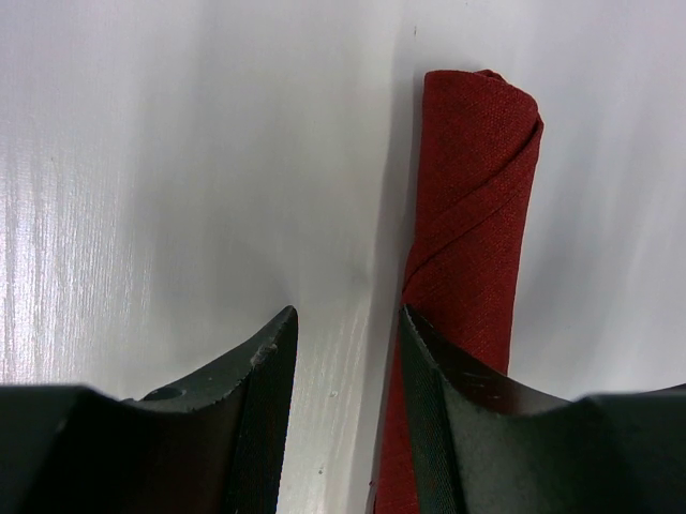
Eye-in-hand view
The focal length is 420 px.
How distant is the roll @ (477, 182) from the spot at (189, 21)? 9.9 cm
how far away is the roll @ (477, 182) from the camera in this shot 13.8 cm
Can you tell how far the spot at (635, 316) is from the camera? 25.6 cm
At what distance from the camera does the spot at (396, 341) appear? 17.2 cm
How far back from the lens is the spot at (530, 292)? 20.6 cm
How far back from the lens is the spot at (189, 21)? 11.7 cm
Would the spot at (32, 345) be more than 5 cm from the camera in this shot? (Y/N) Y
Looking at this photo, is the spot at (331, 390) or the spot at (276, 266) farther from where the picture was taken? The spot at (331, 390)
